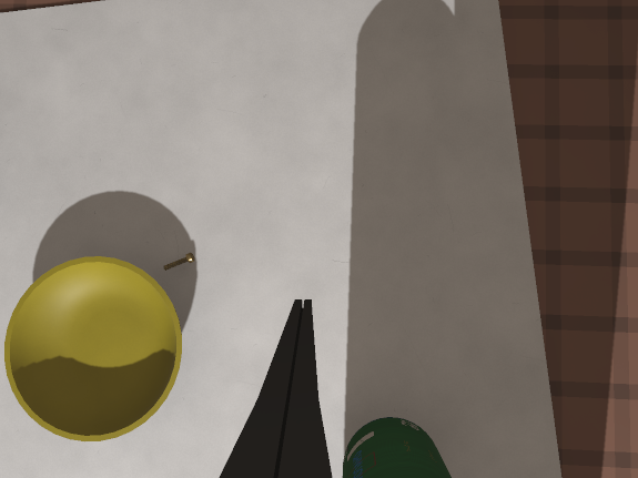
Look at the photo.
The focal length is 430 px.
**Quick one: depth of the bolt at pixel <180, 262>?**
248 millimetres.

**Quick one: depth of the bowl at pixel <92, 348>?**
247 millimetres.

**Quick one: depth of pixel <198, 56>?**
263 millimetres.

